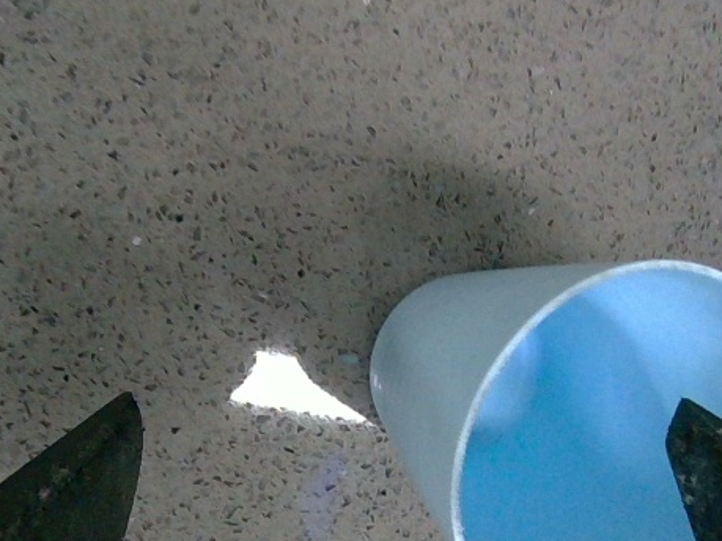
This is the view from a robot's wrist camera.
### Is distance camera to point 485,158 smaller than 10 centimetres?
no

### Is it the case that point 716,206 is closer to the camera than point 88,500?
no

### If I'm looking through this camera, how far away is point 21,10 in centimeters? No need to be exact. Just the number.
15

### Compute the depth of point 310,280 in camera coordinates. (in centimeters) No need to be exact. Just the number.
18

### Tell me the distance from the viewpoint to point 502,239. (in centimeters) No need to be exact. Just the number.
19

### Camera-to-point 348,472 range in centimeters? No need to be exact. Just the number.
19

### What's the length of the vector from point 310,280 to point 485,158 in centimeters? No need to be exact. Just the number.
6

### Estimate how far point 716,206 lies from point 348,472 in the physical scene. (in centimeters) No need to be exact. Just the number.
15

